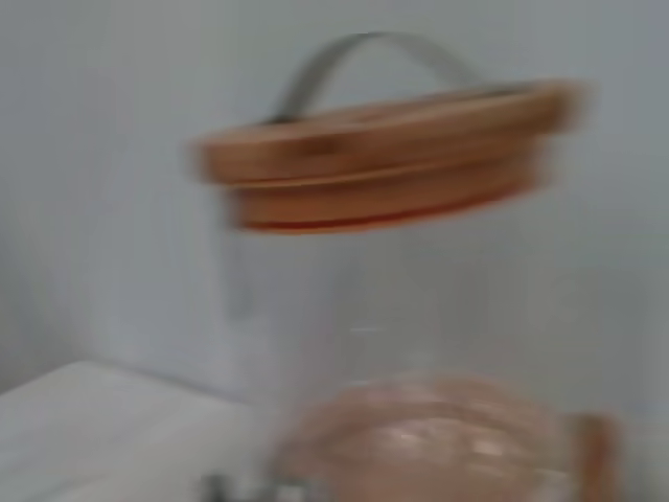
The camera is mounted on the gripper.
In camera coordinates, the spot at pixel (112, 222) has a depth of 75cm.
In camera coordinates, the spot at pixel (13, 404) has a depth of 83cm.
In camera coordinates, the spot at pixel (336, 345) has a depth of 60cm.
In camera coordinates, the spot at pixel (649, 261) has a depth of 35cm.
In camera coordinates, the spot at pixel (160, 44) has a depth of 61cm.
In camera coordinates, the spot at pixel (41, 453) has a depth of 70cm.
